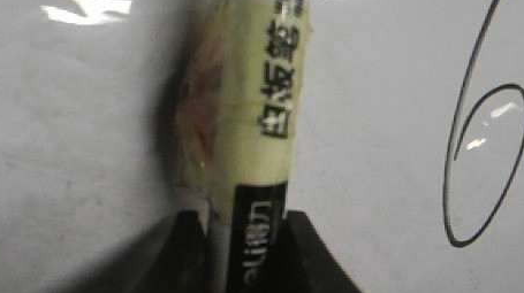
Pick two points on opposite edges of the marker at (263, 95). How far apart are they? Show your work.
Actual size ≈ 1.4 cm
Endpoints: (220, 92), (297, 99)
Apparent size = √((297 - 220)² + (99 - 92)²) = 77 px
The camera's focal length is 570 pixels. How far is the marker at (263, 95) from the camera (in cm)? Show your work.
Distance from the camera = focal length × actual size / apparent size = 570 × 1.4 / 77 = 10.4 cm
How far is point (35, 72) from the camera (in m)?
0.104
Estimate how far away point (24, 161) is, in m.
0.106
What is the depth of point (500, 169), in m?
0.172
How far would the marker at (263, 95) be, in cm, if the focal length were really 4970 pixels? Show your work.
Distance from the camera = focal length × actual size / apparent size = 4970 × 1.4 / 77 = 90.4 cm
